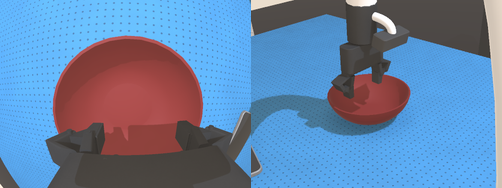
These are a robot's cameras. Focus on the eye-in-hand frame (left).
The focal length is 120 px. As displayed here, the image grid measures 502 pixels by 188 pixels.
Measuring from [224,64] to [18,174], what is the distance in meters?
0.571

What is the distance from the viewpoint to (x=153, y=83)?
0.491 feet

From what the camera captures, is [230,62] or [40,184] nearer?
[230,62]

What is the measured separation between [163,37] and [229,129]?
0.710ft

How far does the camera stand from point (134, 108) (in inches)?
6.25

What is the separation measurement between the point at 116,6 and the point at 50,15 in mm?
98

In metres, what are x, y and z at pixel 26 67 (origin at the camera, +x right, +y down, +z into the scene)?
(-0.158, -0.043, 0.149)

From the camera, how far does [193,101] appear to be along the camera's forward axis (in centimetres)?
12.1

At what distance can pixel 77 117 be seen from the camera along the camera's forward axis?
0.469 feet

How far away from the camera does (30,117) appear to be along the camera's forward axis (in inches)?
6.58

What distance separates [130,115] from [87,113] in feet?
0.188

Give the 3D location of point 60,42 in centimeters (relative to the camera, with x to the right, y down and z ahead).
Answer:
(-9.0, -7.2, 14.3)

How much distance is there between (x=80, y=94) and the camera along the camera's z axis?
0.456 ft

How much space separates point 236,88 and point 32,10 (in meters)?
0.375

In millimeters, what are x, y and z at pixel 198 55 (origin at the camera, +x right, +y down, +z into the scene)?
(102, -56, 147)

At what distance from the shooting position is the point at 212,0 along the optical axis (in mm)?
124

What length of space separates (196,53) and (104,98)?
142 mm

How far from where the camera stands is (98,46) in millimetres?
102

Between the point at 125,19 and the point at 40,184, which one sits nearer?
the point at 125,19

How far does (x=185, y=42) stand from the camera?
0.143 metres
